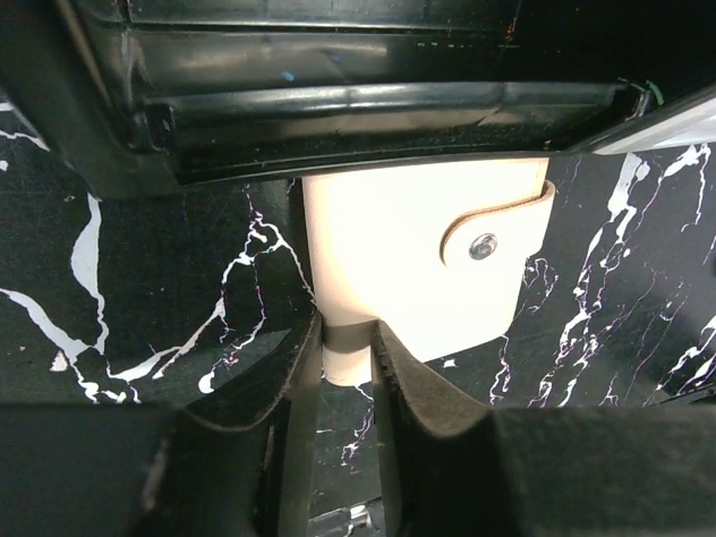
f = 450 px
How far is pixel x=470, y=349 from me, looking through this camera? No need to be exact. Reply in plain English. Estimated at 20 cm.
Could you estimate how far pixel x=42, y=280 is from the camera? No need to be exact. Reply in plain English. It's 11 cm away.
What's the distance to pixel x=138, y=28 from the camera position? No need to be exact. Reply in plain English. Approximately 9 cm.
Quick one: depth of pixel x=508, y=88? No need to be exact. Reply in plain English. Somewhere near 8 cm.
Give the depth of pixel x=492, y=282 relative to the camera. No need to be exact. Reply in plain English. That's 15 cm.
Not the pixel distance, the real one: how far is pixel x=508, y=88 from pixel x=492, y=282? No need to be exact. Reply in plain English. About 8 cm.
